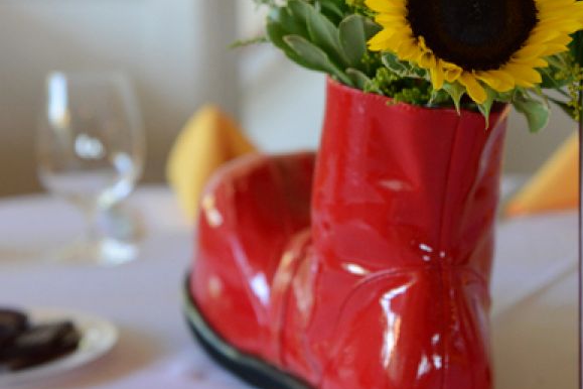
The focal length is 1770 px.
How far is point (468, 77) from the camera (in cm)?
74.5
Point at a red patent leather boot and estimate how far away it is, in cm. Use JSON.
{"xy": [368, 291], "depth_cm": 86.1}
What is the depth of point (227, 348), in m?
1.012
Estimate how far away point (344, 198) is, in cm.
86.8
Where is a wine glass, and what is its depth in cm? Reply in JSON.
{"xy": [90, 152], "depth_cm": 131.8}
